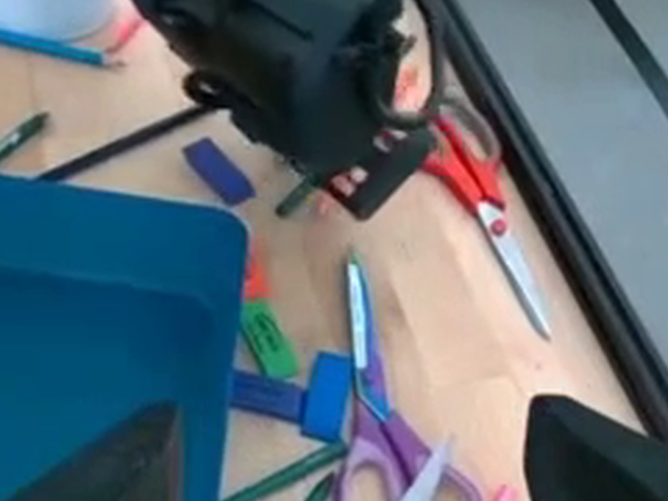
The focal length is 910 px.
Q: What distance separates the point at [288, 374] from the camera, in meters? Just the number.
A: 0.478
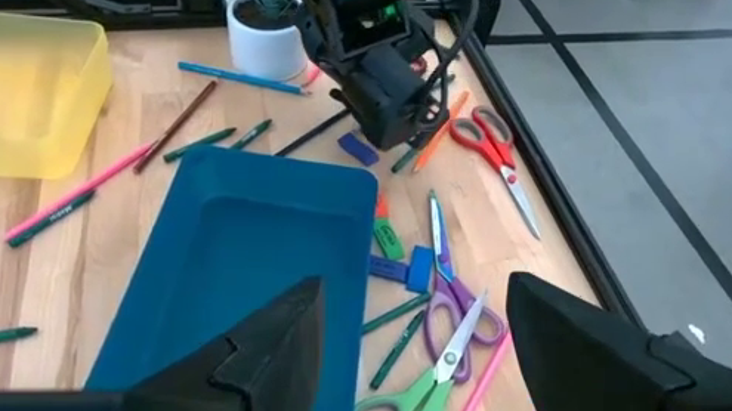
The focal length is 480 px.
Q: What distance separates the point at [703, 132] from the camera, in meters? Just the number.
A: 2.011
